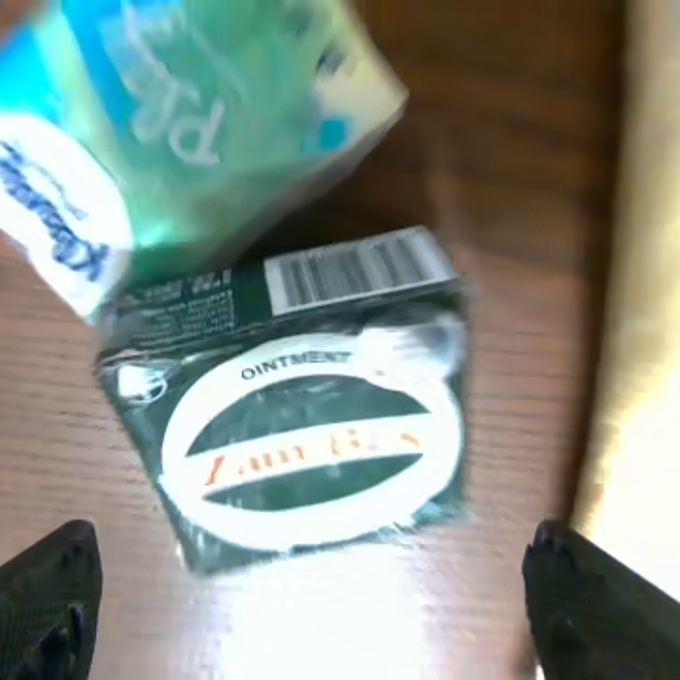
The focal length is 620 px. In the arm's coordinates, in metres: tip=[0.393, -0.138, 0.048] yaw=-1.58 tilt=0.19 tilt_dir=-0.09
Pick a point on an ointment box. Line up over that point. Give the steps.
Ointment box: pixel (293, 425)
Spot straight below the gripper: (300, 462)
Gap right in the picture ≈ -0.001 m
Gap up in the picture ≈ 0.008 m
Picture right, in the arm's axes = (cos(yaw), sin(yaw)) = (cos(-1.58), sin(-1.58)) = (-0.009, -1.000)
Picture up, in the arm's axes = (-sin(yaw), cos(yaw)) = (1.000, -0.009)
Move = gap right · picture right + gap up · picture up = -0.001 · (-0.009, -1.000) + 0.008 · (1.000, -0.009) = (0.008, 0.001) m
New position = tip + move = (0.393, -0.138) + (0.008, 0.001) = (0.401, -0.137) m
Distance to move = √(0.008² + 0.001²) = 0.008 m
Lined up before the move (within 0.02 m)? 0.008 < 0.02, so yes
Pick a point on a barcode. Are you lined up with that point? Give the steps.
Barcode: pixel (348, 278)
Spot straight below the gripper: (300, 462)
Gap right in the picture ≈ 0.009 m
Gap up in the picture ≈ 0.038 m
Picture right, in the arm's axes = (cos(yaw), sin(yaw)) = (cos(-1.58), sin(-1.58)) = (-0.009, -1.000)
Picture up, in the arm's axes = (-sin(yaw), cos(yaw)) = (1.000, -0.009)
Move = gap right · picture right + gap up · picture up = 0.009 · (-0.009, -1.000) + 0.038 · (1.000, -0.009) = (0.038, -0.009) m
New position = tip + move = (0.393, -0.138) + (0.038, -0.009) = (0.431, -0.147) m
Distance to move = √(0.038² + (-0.009)²) = 0.039 m
Lined up (within 0.02 m)? 0.039 ≥ 0.02, so no
